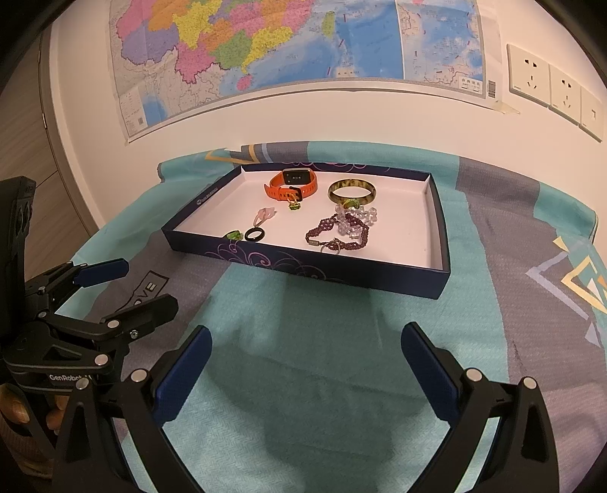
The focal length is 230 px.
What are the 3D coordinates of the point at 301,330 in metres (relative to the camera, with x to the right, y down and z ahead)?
(-0.002, 0.049, 0.163)

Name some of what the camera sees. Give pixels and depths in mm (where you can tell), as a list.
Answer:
- brown-yellow bangle (351,190)
- orange smartwatch (291,184)
- green charm (235,234)
- dark blue shallow box (341,273): 179 mm
- pink pendant (265,214): 267 mm
- black ring (253,234)

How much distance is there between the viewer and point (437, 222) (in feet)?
0.68

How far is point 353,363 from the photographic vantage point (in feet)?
0.46

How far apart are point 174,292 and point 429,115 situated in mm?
418

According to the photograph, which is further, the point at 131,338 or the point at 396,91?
the point at 396,91

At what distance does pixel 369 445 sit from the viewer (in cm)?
9.7

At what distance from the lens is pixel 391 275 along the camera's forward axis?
0.533 ft

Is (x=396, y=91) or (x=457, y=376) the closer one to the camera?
(x=457, y=376)

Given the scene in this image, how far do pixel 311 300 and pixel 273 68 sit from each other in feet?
1.27

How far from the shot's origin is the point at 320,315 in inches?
6.69

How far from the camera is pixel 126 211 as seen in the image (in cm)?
40.1

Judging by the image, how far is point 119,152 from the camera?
0.57 metres

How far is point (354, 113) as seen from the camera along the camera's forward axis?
31.4cm

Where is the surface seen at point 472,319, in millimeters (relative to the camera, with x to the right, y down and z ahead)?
(131, 45, 142)

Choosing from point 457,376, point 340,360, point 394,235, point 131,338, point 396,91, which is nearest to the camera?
point 457,376

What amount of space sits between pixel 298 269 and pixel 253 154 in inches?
12.50

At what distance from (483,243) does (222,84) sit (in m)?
0.51
